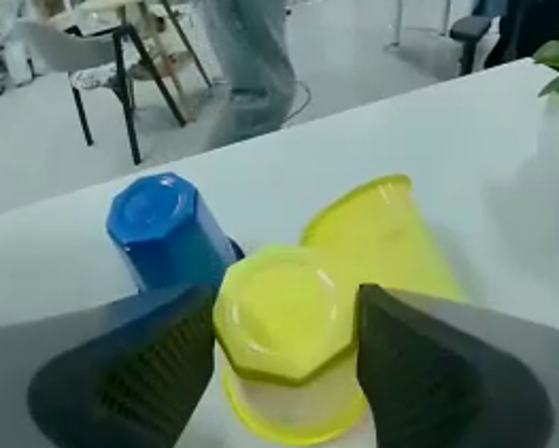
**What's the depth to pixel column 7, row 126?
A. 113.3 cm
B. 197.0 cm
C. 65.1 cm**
B

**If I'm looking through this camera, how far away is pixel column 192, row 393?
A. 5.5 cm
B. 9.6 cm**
B

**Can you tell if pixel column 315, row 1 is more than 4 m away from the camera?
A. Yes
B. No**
B

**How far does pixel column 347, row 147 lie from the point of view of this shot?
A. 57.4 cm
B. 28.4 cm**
B

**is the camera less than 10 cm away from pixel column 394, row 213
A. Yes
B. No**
B

